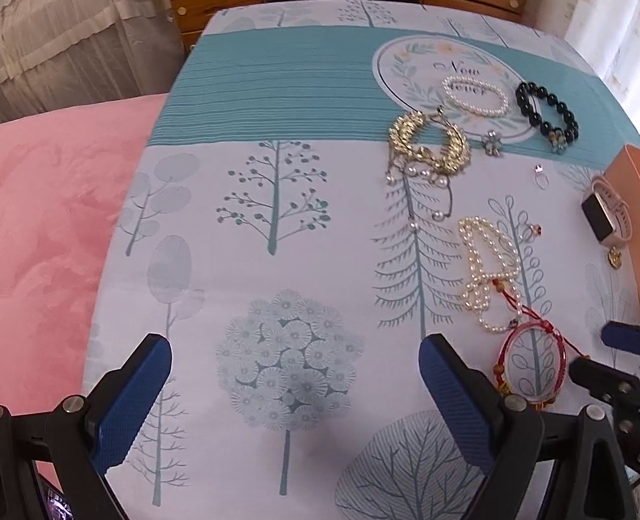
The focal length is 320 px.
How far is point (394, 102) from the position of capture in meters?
0.280

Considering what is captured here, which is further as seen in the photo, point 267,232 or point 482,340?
point 267,232

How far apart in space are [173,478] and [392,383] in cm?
15.5

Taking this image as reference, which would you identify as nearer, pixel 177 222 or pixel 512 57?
pixel 177 222

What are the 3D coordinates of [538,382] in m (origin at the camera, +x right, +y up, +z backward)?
(0.153, -0.086, -0.174)

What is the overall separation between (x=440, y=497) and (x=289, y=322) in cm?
15.4

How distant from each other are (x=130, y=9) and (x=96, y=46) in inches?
8.72

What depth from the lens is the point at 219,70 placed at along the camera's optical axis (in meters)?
0.317

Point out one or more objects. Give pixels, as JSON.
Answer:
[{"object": "red bracelet", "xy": [532, 365]}]

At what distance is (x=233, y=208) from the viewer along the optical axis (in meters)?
0.236

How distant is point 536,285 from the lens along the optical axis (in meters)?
0.202

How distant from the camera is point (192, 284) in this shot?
0.213 metres

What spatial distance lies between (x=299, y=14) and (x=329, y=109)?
0.792ft

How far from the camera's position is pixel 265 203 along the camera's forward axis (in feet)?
0.778

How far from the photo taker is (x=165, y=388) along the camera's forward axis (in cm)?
18.3

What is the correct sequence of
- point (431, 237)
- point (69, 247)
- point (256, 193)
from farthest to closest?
point (69, 247) → point (256, 193) → point (431, 237)

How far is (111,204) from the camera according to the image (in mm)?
401

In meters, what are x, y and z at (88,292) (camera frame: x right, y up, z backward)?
(-0.313, -0.050, -0.353)
